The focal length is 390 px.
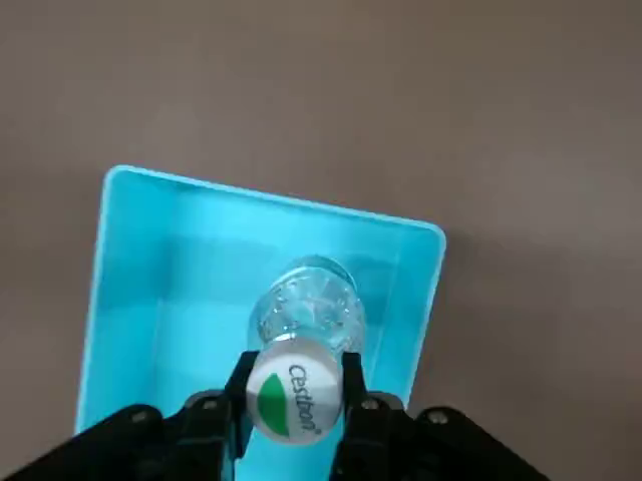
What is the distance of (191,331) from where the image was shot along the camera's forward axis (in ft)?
1.305

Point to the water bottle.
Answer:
(312, 306)

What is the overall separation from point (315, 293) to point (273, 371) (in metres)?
0.066

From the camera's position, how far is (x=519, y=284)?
0.386m

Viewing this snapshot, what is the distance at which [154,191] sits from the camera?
33.2 centimetres

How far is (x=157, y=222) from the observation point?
0.347m

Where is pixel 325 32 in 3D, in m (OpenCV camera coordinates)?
(0.003, -0.198, 0.358)

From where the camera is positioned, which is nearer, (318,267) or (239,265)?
(318,267)

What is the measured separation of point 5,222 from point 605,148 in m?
0.592

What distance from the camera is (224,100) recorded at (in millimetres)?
368

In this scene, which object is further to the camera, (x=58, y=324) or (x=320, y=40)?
(x=58, y=324)

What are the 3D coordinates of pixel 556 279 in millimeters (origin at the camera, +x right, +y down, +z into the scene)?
(233, 33, 385)

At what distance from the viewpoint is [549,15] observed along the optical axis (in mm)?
353

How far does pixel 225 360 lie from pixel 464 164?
0.309m

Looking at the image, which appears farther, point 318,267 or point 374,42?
point 374,42

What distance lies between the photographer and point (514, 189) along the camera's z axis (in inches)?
14.73

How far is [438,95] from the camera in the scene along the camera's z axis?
1.195ft

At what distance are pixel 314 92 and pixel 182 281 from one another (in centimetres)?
22.6
